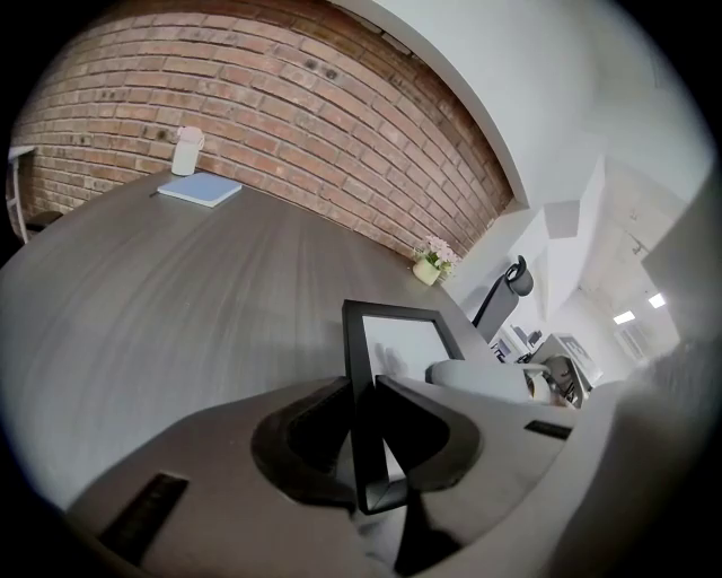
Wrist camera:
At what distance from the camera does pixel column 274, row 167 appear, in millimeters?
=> The depth is 451 mm.
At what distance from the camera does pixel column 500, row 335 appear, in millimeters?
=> The depth is 1213 mm.
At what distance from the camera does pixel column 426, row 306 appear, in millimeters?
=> The depth is 495 mm.
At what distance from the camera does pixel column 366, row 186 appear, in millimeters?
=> The depth is 579 mm.
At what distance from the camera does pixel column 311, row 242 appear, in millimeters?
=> The depth is 397 mm.
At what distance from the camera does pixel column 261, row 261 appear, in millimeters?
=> The depth is 246 mm.
